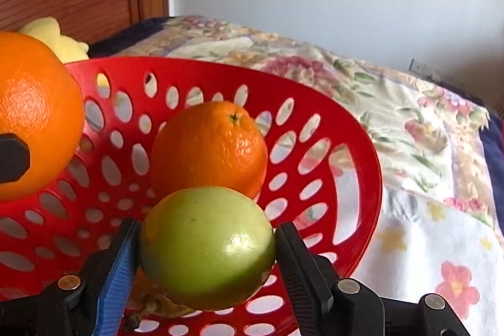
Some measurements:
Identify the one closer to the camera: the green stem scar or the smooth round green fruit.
smooth round green fruit
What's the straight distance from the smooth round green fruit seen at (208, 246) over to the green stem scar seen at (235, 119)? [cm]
9.6
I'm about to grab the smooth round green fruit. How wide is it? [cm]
4.8
